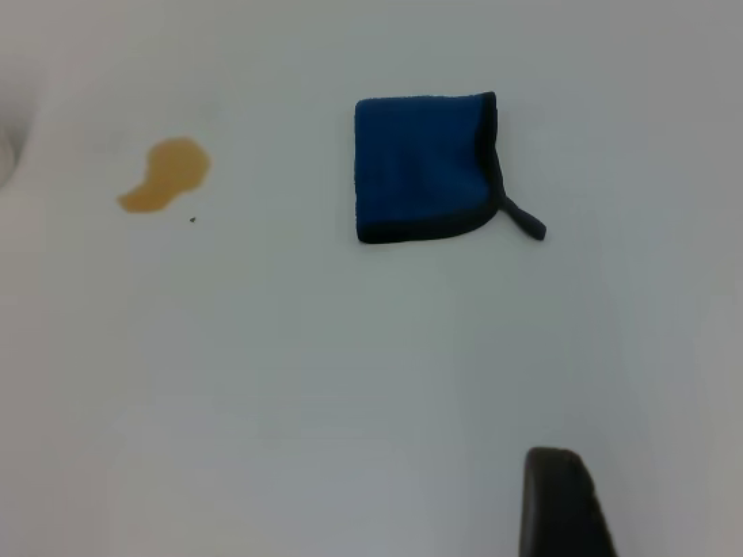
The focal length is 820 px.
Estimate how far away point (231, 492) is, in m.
0.490
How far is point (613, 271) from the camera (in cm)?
55.1
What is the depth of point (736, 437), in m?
0.488
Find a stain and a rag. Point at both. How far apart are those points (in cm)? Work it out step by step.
Stain: at (164, 176), depth ≈ 61.8 cm
Rag: at (422, 167), depth ≈ 59.6 cm
Gap across the image ≈ 19.2 cm
Depth gap = 61.8 - 59.6 = 2.2 cm
Distance = √(gap across the image² + depth gap²) = √(19.2² + 2.2²) = 19.3 cm
